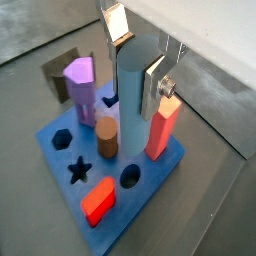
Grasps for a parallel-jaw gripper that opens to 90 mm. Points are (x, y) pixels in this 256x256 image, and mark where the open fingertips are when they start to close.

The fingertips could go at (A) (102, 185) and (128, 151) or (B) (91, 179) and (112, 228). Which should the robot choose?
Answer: B

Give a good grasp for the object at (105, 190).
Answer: [[79, 218], [118, 186]]

